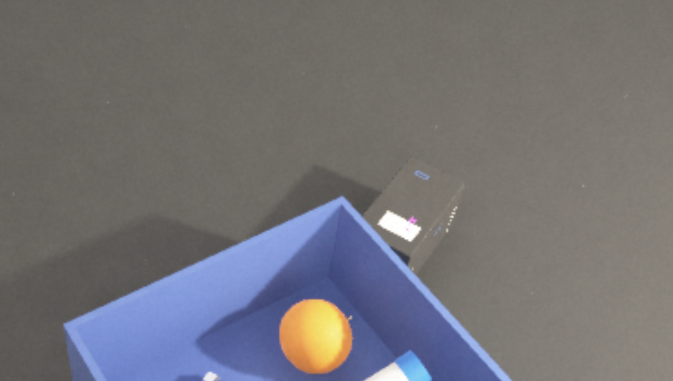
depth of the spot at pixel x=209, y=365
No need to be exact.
~36 inches

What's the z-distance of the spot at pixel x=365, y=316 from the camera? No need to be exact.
~38 inches

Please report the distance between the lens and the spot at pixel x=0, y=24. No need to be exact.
~49 inches

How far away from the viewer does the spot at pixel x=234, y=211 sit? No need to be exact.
~42 inches

